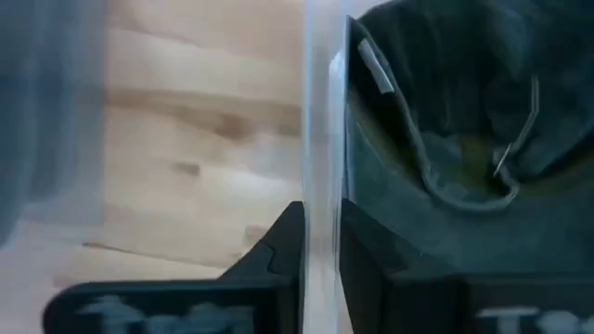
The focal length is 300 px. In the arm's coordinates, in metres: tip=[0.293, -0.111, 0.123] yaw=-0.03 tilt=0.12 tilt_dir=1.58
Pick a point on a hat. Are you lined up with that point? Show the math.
Hat: at (445, 139)
Going straight down, the gripper lands at: (311, 150)
Offset right in the image ~ 0.104 m
Offset up in the image ~ 0.010 m
Image right, in the arm's axes = (cos(yaw), sin(yaw)) = (cos(-0.03), sin(-0.03)) = (1.000, -0.030)
Image up, in the arm's axes = (-sin(yaw), cos(yaw)) = (0.030, 1.000)
Move = offset right * image right + offset up * image up = 0.104 * (1.000, -0.030) + 0.010 * (0.030, 1.000) = (0.104, 0.007) m
Goal = tip + move = (0.293, -0.111) + (0.104, 0.007) = (0.397, -0.104) m
Distance to move = sqrt(0.104**2 + 0.007**2) = 0.104 m
Lined up (within 0.02 m)? 0.104 >= 0.02, so no
